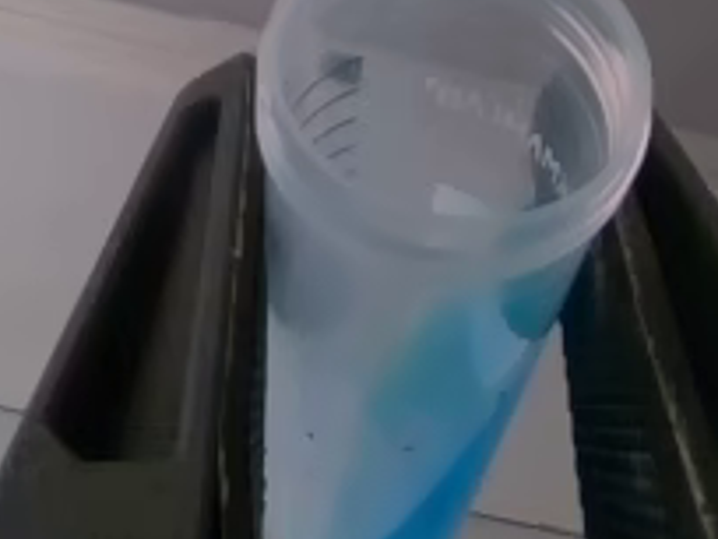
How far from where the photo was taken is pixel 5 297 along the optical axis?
1023 millimetres

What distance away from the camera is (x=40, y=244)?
98.6cm

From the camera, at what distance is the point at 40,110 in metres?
0.91

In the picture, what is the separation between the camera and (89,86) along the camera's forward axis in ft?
2.93

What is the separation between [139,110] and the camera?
2.971ft
